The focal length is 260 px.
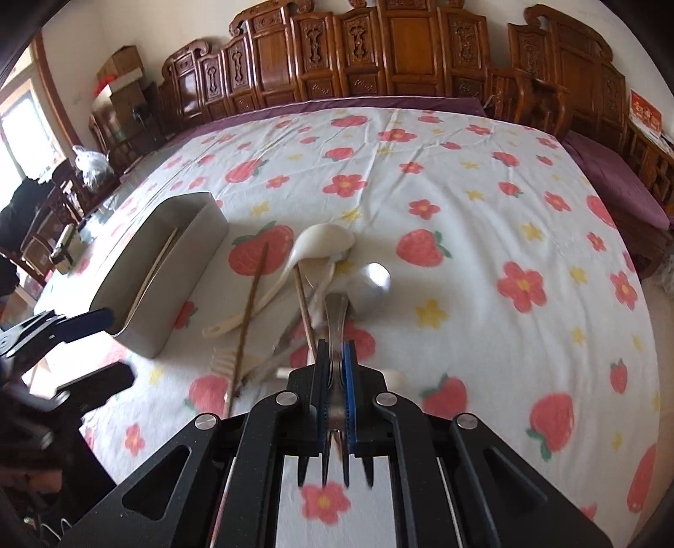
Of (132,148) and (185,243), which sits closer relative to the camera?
(185,243)

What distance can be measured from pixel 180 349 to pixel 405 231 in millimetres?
259

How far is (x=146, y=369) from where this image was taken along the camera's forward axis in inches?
8.38

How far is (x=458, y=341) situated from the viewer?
18.2 cm

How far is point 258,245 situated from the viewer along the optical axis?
28.5 centimetres

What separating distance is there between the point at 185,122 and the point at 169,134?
0.195 meters

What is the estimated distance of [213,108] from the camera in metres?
1.235

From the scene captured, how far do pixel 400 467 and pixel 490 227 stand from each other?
266 mm

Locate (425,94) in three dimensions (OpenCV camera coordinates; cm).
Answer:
(40.0, -84.8, 87.9)

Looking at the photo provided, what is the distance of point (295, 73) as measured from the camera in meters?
0.981

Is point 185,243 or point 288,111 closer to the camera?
point 185,243

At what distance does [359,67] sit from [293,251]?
1176mm

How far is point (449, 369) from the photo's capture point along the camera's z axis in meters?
0.171

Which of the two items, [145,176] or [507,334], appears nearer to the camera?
[507,334]

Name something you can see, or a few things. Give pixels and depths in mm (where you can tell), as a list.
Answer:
- metal spoon (373, 280): 214 mm
- metal fork (337, 312)
- grey metal tray (185, 269): 249 mm

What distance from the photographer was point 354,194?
30.9 cm

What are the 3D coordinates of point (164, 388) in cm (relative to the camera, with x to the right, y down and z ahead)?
(-16.6, 10.1, 19.8)

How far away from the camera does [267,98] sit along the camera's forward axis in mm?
1118
